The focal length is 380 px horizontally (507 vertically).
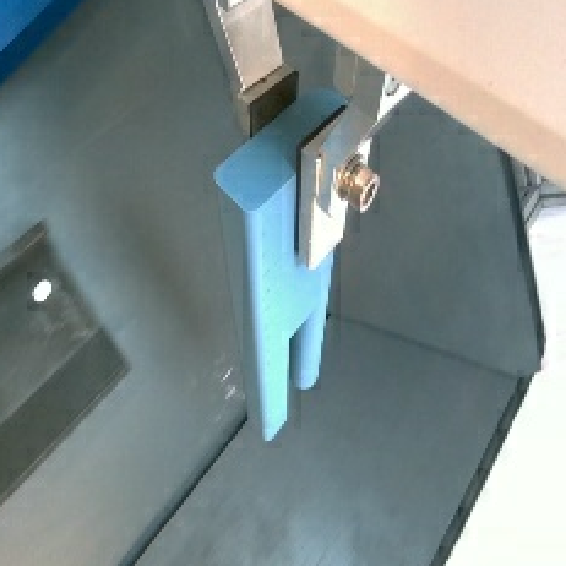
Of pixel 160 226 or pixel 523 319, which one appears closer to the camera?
pixel 160 226

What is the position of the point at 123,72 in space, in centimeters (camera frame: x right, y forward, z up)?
(-13.8, 32.9, 13.7)

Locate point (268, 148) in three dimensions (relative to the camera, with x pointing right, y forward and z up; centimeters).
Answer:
(-0.5, 13.6, 3.6)

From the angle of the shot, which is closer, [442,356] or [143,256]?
[143,256]

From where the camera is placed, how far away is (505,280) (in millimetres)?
409

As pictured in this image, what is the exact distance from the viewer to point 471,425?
1.380 feet

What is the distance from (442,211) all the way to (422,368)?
0.138m

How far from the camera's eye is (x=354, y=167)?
0.122 m

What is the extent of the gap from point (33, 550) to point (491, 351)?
1.562 feet

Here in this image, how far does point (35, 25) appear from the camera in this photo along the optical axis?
26.0 centimetres

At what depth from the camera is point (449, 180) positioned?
0.382 meters

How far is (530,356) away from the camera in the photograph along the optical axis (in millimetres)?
436

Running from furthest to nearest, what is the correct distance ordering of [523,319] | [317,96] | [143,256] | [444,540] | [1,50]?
1. [523,319]
2. [444,540]
3. [143,256]
4. [1,50]
5. [317,96]

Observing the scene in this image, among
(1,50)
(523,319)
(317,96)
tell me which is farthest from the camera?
(523,319)

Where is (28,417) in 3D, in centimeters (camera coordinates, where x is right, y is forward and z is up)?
(-19.5, 28.4, -7.7)

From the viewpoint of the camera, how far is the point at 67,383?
29.7cm

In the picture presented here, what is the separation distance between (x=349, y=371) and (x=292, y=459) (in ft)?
0.326

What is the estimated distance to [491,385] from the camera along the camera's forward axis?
17.36 inches

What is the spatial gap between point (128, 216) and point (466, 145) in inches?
12.56

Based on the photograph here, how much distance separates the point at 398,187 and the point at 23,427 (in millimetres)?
367

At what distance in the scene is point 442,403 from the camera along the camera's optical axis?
0.427m

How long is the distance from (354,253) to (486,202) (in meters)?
0.136

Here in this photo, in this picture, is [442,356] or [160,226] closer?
[160,226]
